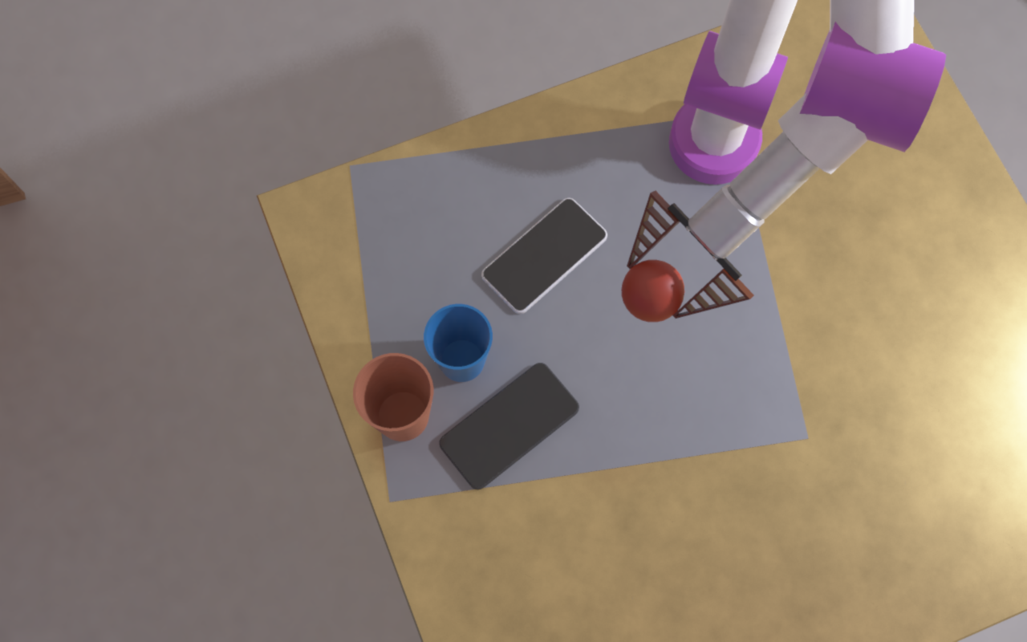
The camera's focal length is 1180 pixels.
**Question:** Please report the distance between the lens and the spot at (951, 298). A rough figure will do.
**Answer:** Approx. 1.4 m.

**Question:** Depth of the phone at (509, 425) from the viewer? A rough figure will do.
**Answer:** Approx. 1.3 m.

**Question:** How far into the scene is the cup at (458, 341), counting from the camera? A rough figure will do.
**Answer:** Approx. 1.4 m.

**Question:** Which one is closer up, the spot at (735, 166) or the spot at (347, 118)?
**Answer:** The spot at (735, 166).

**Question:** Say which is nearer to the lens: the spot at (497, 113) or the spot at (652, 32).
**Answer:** The spot at (497, 113).

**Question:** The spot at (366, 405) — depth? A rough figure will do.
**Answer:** Approx. 1.3 m.

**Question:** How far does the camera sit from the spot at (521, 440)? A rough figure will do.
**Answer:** Approx. 1.3 m.

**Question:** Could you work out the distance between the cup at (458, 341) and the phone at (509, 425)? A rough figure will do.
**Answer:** Approx. 0.1 m.

